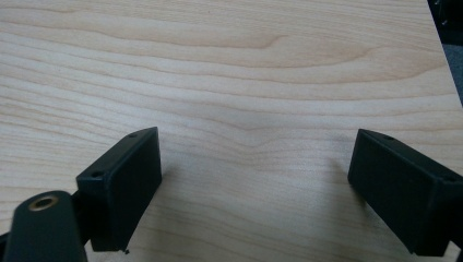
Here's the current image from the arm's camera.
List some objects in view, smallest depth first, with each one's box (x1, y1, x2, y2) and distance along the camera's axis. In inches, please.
- black plastic object: [0, 128, 162, 262]; 2.7 in
- black plastic object: [348, 130, 463, 257]; 2.8 in

